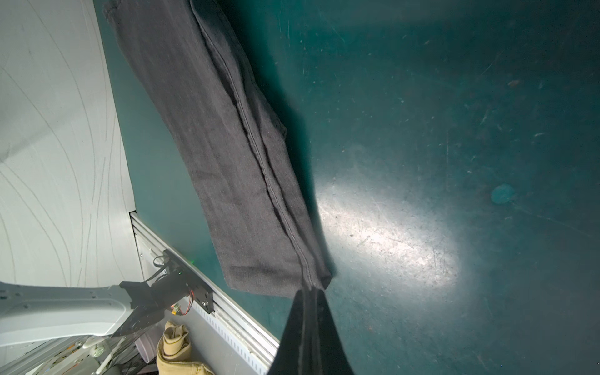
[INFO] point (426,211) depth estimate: 0.183 metres
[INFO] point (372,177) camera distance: 0.202 metres
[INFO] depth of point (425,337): 0.211 metres
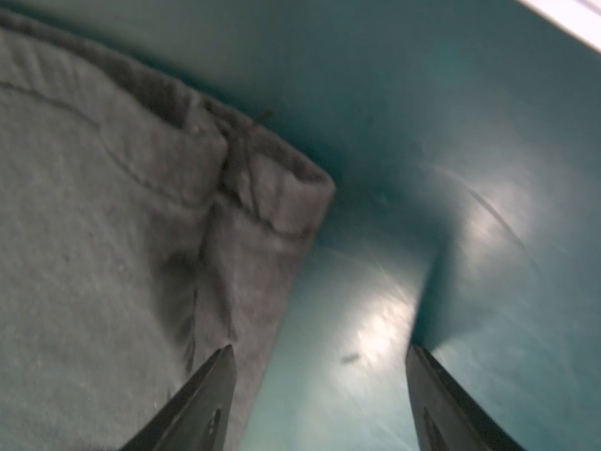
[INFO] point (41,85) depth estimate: 0.083 metres
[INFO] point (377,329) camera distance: 0.091 metres
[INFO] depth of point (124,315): 0.119 metres
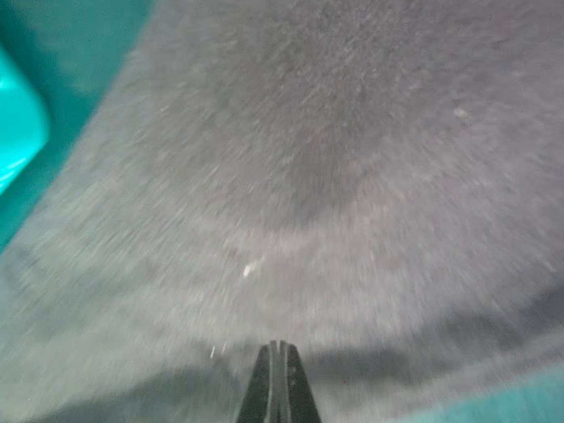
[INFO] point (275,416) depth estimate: 0.073 metres
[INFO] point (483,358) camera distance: 0.130 metres
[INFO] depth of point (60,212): 0.136 metres
